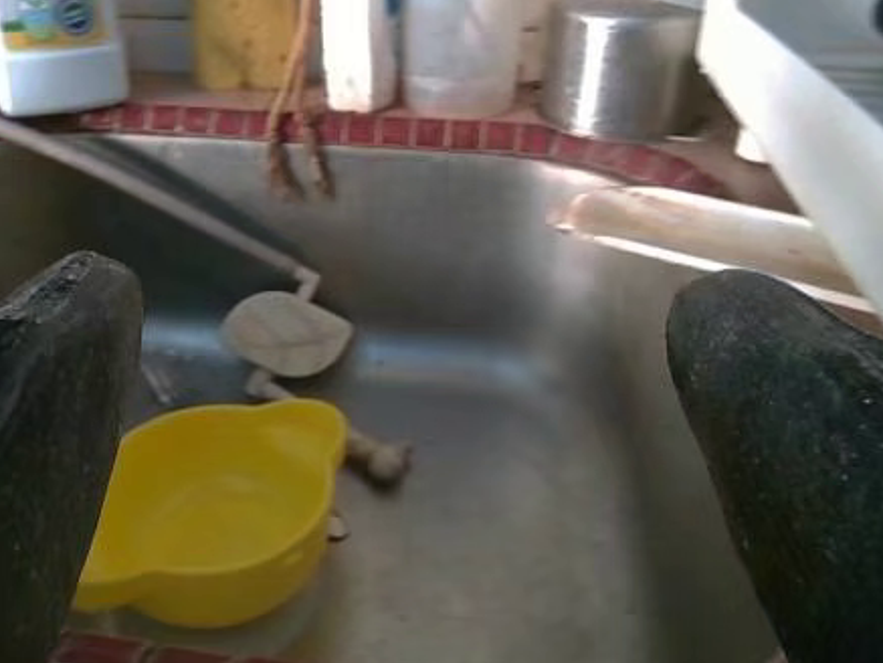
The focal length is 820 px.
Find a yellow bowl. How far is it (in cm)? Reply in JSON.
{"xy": [211, 530], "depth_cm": 36.8}
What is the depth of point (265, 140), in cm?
47.7
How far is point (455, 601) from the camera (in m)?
0.375
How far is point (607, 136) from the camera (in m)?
0.444
